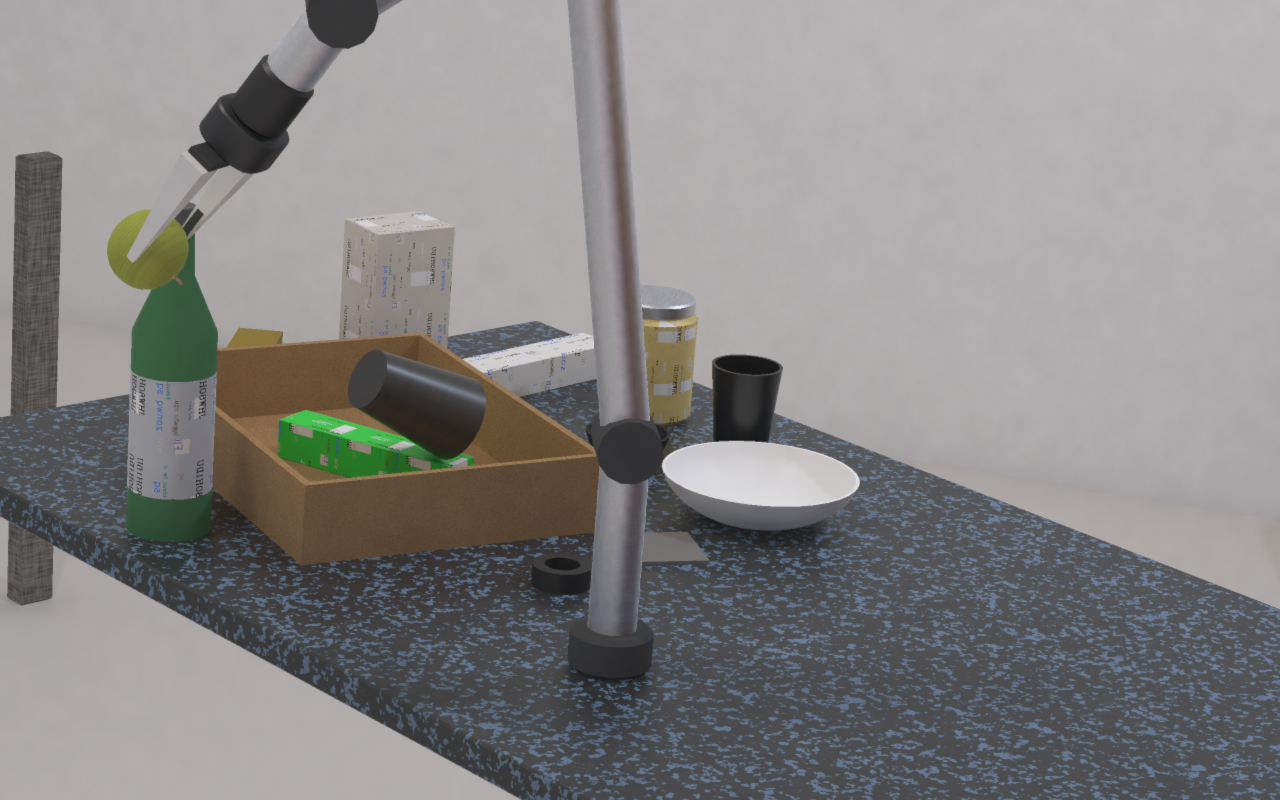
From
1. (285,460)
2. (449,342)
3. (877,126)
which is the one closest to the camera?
(285,460)

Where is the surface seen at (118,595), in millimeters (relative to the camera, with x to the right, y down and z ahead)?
(-826, 310, 5191)

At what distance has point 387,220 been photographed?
3.43 metres

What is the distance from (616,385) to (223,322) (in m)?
3.94

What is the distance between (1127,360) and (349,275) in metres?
2.81

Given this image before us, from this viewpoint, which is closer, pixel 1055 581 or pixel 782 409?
pixel 1055 581

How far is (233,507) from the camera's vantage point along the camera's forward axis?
119.37 inches

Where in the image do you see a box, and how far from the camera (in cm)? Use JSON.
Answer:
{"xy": [396, 276], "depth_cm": 340.6}

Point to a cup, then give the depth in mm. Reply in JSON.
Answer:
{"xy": [419, 401], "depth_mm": 3014}

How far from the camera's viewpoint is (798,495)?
316.0 centimetres

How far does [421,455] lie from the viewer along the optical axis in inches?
121.46

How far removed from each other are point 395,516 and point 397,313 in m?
0.53

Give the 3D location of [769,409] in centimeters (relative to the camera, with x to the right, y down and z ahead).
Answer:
(12.7, 0.9, 321.6)

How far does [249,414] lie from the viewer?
3.28m

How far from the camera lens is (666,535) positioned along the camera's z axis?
3038 millimetres

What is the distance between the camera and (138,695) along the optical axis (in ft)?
15.81

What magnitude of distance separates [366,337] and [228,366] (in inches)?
6.00

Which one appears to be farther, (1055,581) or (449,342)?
(449,342)

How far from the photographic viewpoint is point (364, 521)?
2920mm
